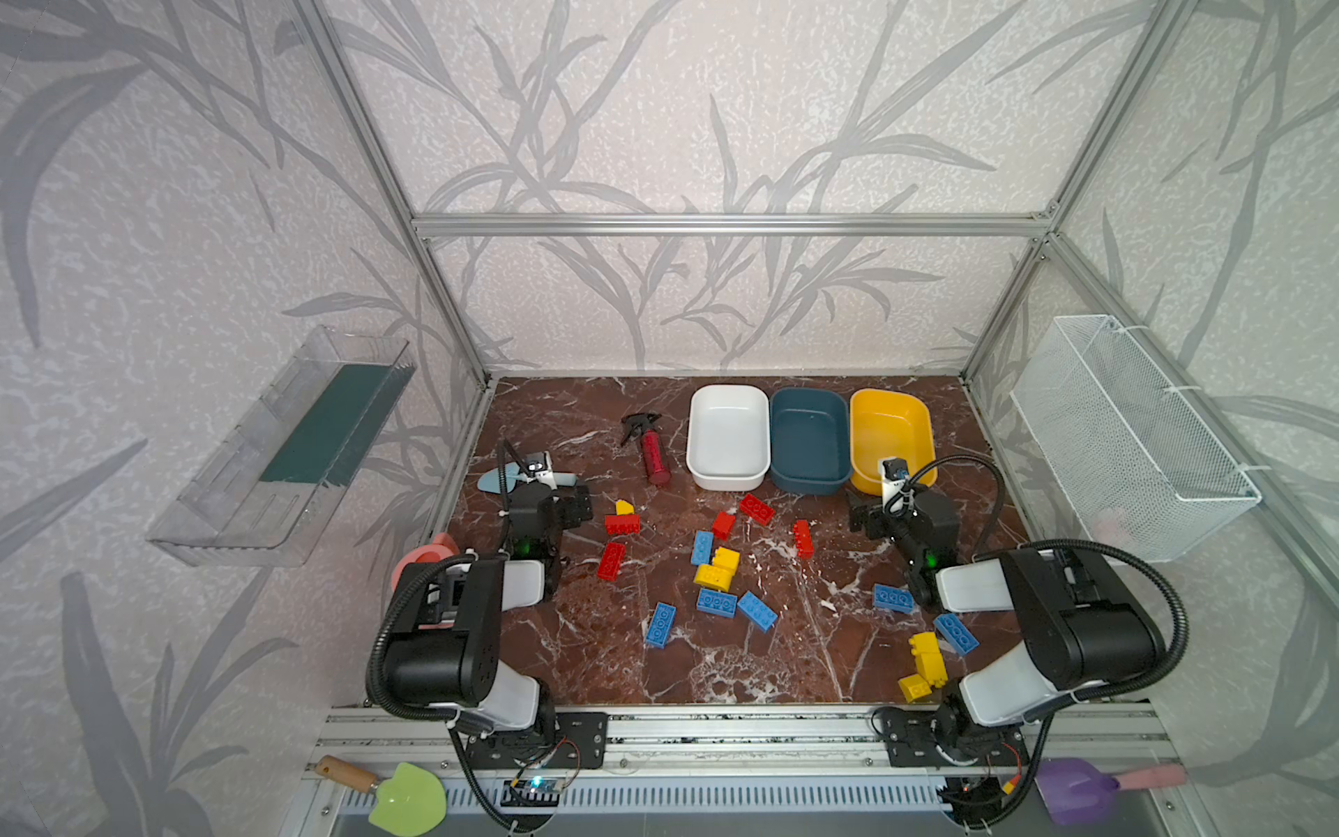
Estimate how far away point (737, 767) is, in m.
0.74
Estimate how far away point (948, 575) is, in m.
0.68
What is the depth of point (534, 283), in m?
1.08
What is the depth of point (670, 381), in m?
1.23
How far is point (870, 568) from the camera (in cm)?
92.4
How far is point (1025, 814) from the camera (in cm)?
69.6
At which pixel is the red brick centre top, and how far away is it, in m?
(750, 506), 0.984 m
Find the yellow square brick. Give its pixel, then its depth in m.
(723, 556), 0.907 m
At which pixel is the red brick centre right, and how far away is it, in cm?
(803, 533), 93.7 cm
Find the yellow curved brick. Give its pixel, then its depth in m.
(718, 578), 0.895 m
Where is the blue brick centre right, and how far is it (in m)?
(763, 616), 0.856 m
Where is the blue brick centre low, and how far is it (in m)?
(720, 602), 0.863 m
